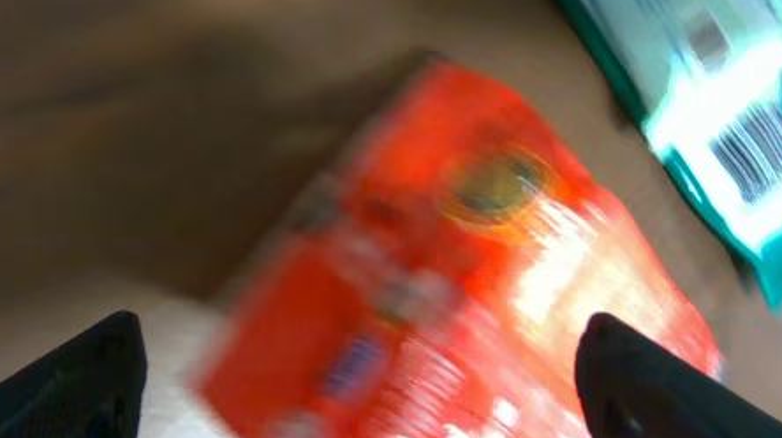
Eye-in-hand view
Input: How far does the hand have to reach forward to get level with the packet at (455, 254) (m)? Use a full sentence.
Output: Measured along the approach axis, the fingertips are short of the packet at (455, 254) by 0.036 meters.
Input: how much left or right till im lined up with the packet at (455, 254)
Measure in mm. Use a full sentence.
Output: Compared with the fingertips, the packet at (455, 254) sits off to the side by 23 millimeters to the right.
